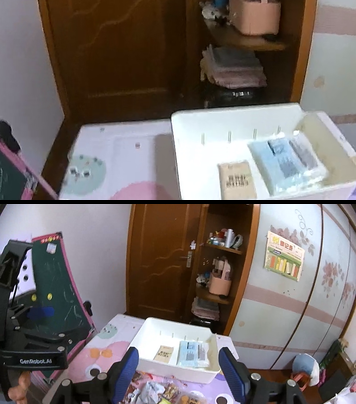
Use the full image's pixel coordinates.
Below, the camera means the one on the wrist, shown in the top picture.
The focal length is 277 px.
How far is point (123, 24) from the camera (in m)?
1.48
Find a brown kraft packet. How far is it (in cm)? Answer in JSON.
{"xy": [236, 181], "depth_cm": 50.7}
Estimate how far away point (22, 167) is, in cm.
66.7
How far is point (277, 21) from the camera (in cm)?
107.8
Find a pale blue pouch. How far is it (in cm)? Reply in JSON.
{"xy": [288, 165], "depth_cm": 52.0}
